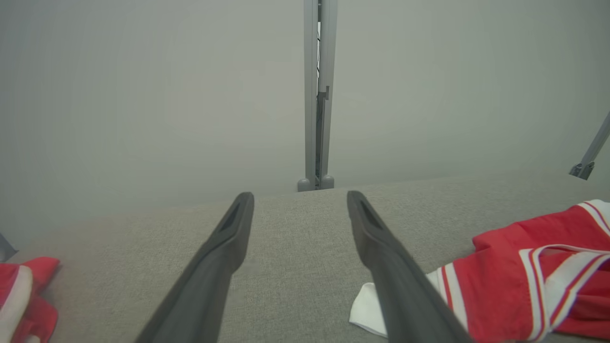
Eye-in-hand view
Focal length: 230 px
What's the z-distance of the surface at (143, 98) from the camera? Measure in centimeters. Approx. 53.4 cm
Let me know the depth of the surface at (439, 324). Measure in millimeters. Approx. 53 mm
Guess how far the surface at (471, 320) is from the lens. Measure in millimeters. Approx. 180 mm
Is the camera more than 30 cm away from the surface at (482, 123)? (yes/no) Yes
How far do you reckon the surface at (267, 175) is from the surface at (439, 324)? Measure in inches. Approx. 25.7 in
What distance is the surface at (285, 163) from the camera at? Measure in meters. Approx. 0.679 m
